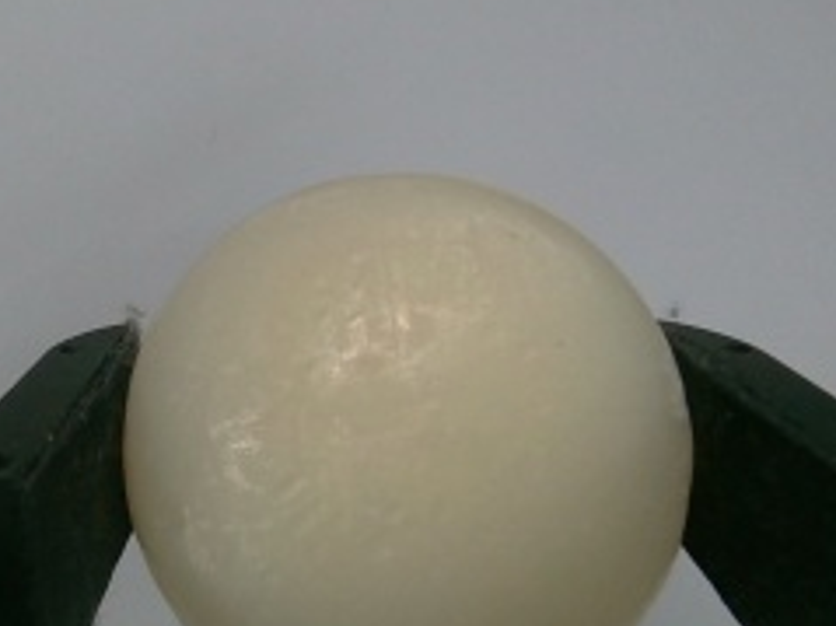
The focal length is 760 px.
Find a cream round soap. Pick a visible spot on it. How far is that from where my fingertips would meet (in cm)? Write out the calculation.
Where the fingertips would meet: pixel (379, 379), depth ≈ 11.4 cm
Cream round soap: pixel (411, 424), depth ≈ 7.3 cm
Forward = object depth - fingertip depth = 7.3 - 11.4 = -4.1 cm
Right of the fingertips ≈ 0.0 cm
Down from the fingertips ≈ 0.2 cm
Total distance = sqrt(forward^2 + right^2 + down^2) = sqrt((-4.1)^2 + 0.0^2 + 0.2^2) = 4.1 cm
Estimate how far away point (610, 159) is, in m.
0.230
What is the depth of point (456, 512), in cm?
7.1
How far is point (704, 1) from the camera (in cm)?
26.1
